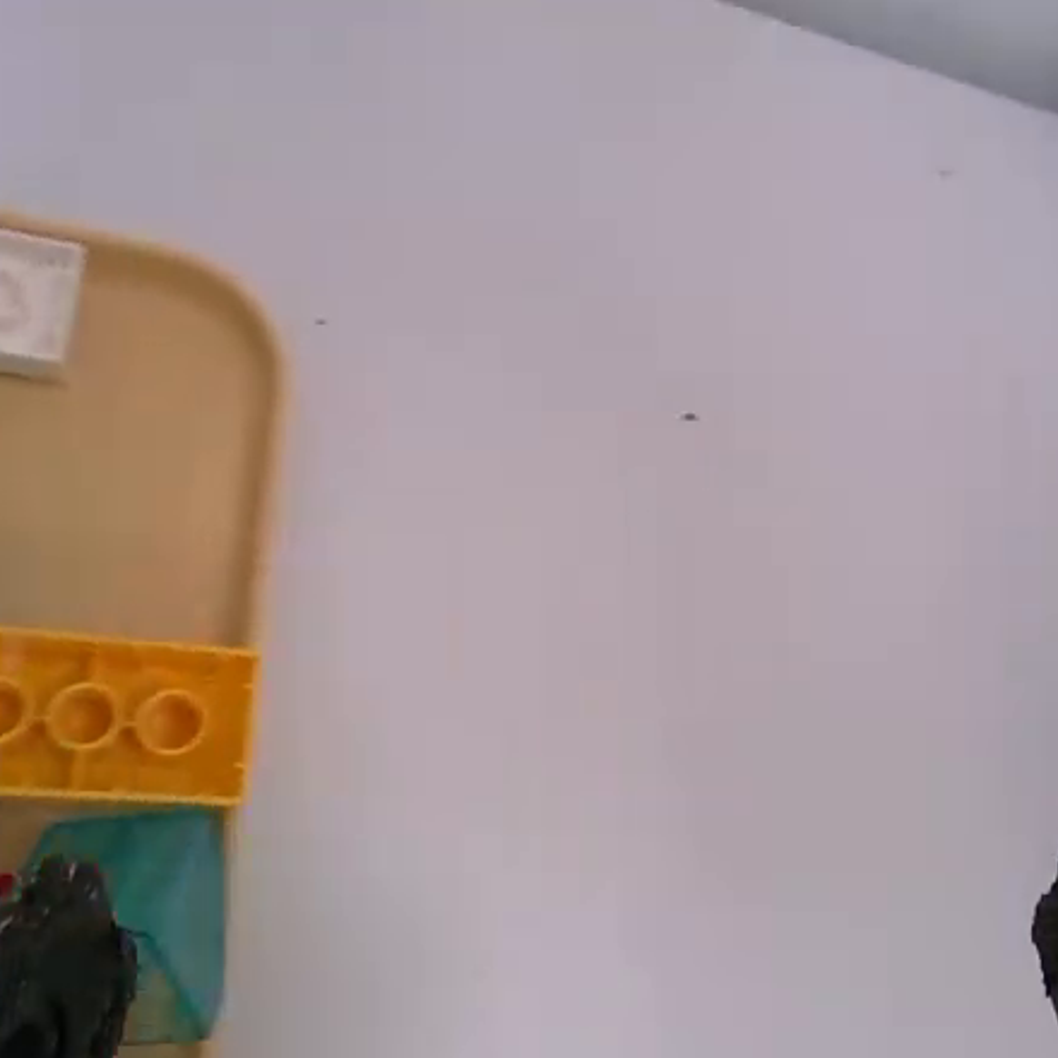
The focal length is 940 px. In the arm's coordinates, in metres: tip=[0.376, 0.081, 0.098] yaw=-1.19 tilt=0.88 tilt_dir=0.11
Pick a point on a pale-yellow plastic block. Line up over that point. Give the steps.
Pale-yellow plastic block: at (3, 710)
Spot straight below the gripper: (390, 936)
Error right in the picture ≈ -0.080 m
Error up in the picture ≈ 0.041 m
Picture right, in the arm's axes = (cos(yaw), sin(yaw)) = (cos(-1.19), sin(-1.19)) = (0.372, -0.928)
Picture up, in the arm's axes = (-sin(yaw), cos(yaw)) = (0.928, 0.372)
Move = error right * picture right + error up * picture up = -0.080 * (0.372, -0.928) + 0.041 * (0.928, 0.372) = (0.008, 0.089) m
Target = tip + move = (0.376, 0.081) + (0.008, 0.089) = (0.384, 0.170) m
Length of the move = sqrt(0.008^2 + 0.089^2) = 0.089 m
Lined up before moving (within 0.02 m)? 0.089 >= 0.02, so no
